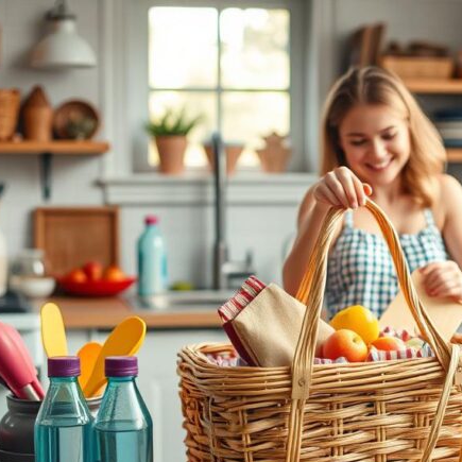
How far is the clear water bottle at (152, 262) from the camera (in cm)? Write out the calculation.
Edges: (151, 214), (152, 297)
Physical size ≈ 29.7 cm
Apparent size = √((152 - 151)² + (297 - 214)²) = 83 px
Focal length ≈ 1120 px
Distance = focal length · physical size / apparent size = 1120 · 29.7 / 83 = 400.8 cm
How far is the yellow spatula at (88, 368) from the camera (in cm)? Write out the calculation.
Edges: (94, 341), (85, 397)
Physical size ≈ 8.4 cm
Apparent size = √((94 - 85)² + (397 - 341)²) = 57 px
Distance = focal length · physical size / apparent size = 1120 · 8.4 / 57 = 165.1 cm
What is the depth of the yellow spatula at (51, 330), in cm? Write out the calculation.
Edges: (49, 301), (56, 357)
Physical size ≈ 8.0 cm
Apparent size = √((56 - 49)² + (357 - 301)²) = 56 px
Distance = focal length · physical size / apparent size = 1120 · 8.0 / 56 = 160.0 cm
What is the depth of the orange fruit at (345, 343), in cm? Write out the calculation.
Edges: (321, 348), (369, 348)
Physical size ≈ 6.6 cm
Apparent size = 369 - 321 = 48 px
Distance = focal length · physical size / apparent size = 1120 · 6.6 / 48 = 154.0 cm
